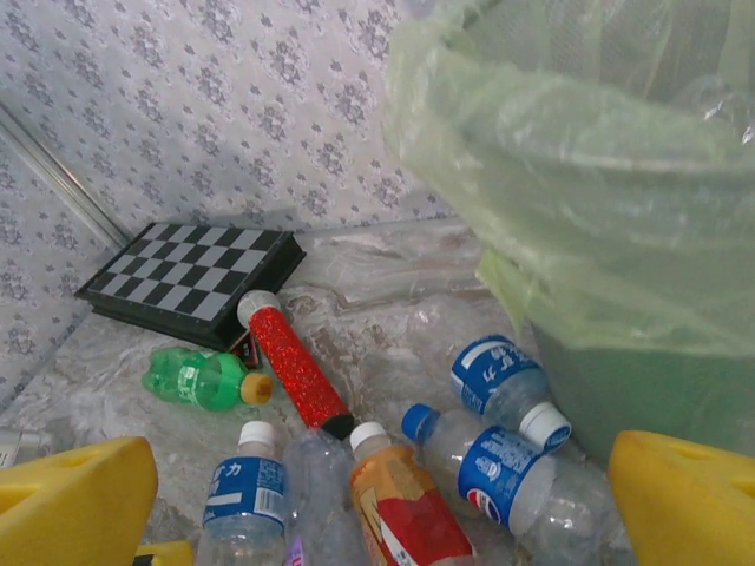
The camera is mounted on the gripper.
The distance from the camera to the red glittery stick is 41 cm.
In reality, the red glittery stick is 4 cm wide.
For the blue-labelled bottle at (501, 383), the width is 6 cm.
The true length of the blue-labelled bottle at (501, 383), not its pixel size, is 16 cm.
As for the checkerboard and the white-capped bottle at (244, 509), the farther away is the checkerboard.
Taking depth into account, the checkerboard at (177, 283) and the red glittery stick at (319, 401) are 34 cm apart.
